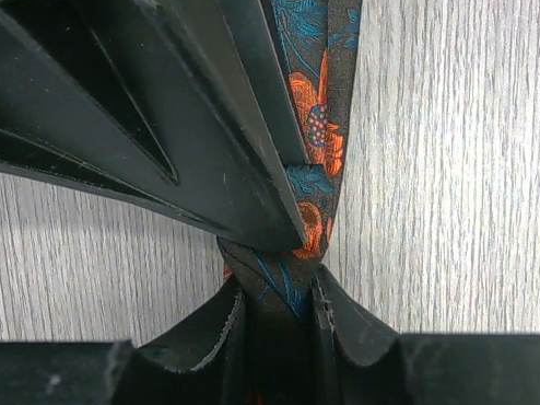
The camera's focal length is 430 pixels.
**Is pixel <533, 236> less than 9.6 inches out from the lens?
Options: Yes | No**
Yes

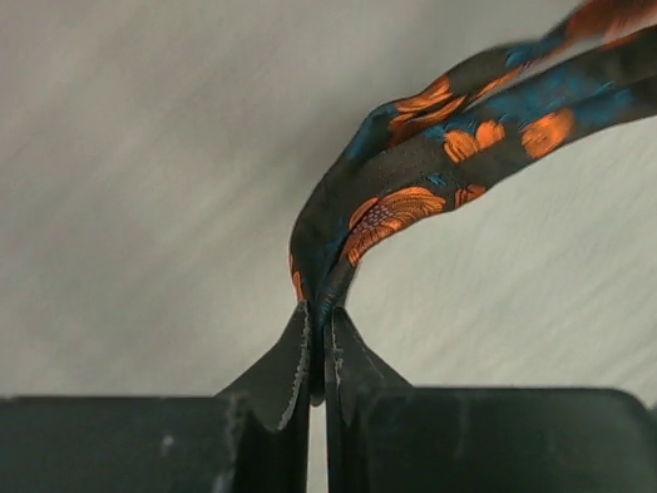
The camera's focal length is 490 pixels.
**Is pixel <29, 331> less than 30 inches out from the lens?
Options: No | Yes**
Yes

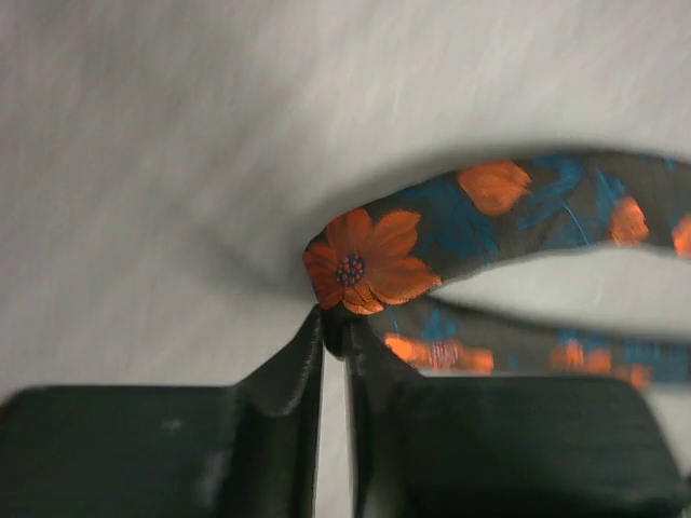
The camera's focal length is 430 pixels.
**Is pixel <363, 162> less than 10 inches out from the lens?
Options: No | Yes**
Yes

